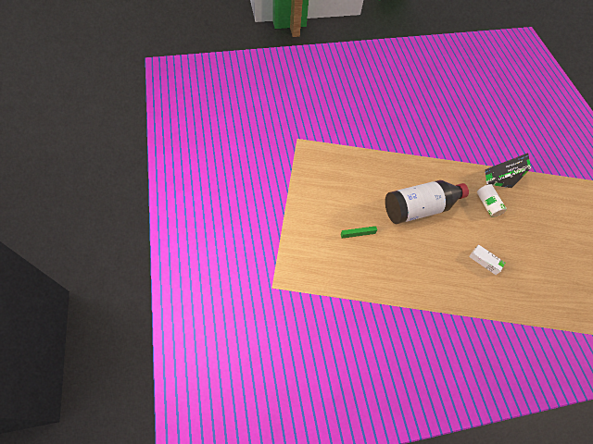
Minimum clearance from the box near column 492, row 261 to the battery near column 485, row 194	8.2 centimeters
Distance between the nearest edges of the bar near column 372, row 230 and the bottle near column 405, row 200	4.0 centimeters
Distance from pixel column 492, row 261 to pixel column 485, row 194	14.7 centimeters
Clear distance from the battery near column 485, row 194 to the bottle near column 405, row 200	4.0 centimeters
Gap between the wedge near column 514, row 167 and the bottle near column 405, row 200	8.4 centimeters
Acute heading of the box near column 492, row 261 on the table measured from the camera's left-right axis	40°
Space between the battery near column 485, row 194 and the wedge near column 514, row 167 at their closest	2.1 centimeters
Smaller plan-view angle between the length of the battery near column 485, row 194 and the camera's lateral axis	74°
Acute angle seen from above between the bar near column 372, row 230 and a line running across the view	10°
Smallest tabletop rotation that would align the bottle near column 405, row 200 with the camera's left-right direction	17°
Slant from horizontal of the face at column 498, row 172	53°
